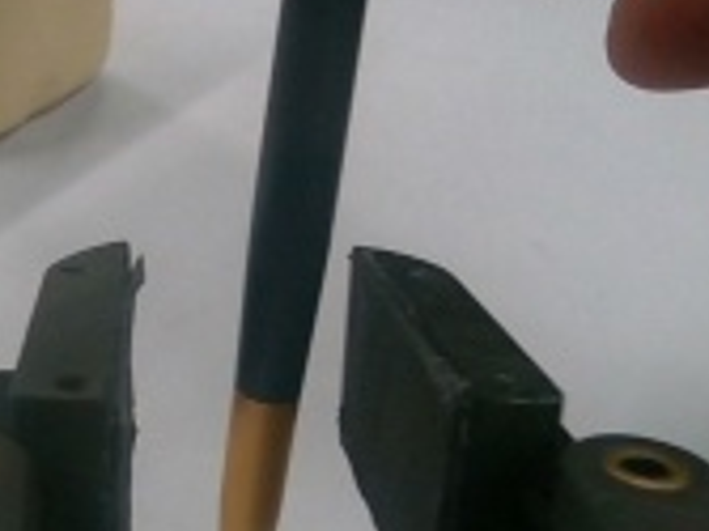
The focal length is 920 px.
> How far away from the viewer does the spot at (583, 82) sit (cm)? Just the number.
41.1
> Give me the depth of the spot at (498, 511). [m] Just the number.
0.082
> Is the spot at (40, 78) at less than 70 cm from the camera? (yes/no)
Yes.
